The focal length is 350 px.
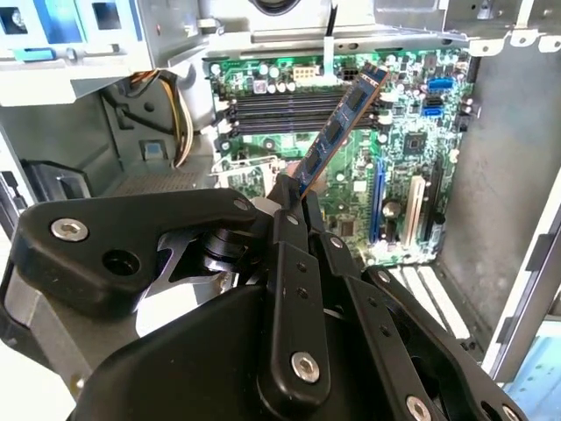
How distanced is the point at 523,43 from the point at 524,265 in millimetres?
147

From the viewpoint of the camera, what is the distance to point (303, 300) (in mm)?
80

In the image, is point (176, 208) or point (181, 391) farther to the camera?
point (176, 208)

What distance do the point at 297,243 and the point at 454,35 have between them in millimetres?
157

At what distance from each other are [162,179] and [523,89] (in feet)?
1.006

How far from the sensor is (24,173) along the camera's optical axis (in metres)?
0.198

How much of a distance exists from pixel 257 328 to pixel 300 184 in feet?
0.295

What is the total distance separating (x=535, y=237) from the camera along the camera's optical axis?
0.227 meters

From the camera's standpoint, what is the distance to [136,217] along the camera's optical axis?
0.082 metres

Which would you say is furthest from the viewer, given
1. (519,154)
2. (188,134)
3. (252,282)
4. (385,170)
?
(385,170)

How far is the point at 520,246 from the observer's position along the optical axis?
27.7 cm

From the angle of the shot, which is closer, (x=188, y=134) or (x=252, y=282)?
(x=252, y=282)

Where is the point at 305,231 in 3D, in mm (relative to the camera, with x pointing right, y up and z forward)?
(9, -8, 119)

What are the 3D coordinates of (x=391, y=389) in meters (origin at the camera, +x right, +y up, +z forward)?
(0.021, -0.034, 0.065)

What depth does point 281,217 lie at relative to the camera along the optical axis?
4.74 inches

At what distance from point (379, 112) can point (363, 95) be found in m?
0.202

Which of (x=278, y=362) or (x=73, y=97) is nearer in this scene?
(x=278, y=362)

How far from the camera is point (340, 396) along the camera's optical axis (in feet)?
0.221

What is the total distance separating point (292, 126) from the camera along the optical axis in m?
0.332

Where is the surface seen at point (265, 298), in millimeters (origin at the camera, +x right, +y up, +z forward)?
(-3, -21, 83)

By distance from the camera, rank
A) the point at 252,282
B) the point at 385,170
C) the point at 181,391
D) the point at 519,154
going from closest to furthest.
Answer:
the point at 181,391, the point at 252,282, the point at 519,154, the point at 385,170

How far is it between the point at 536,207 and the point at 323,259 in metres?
0.229

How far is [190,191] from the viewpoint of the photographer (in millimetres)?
103
